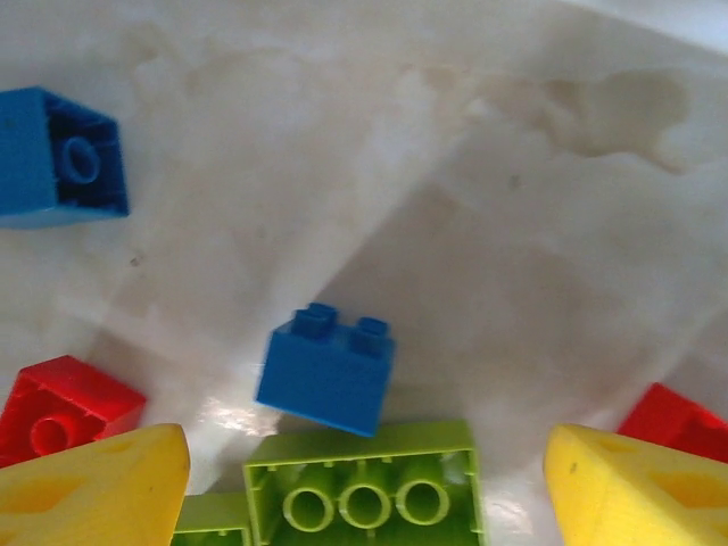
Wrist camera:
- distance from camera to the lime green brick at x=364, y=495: 13.1 centimetres
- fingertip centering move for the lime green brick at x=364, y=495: 0.0 centimetres left, 4.2 centimetres down
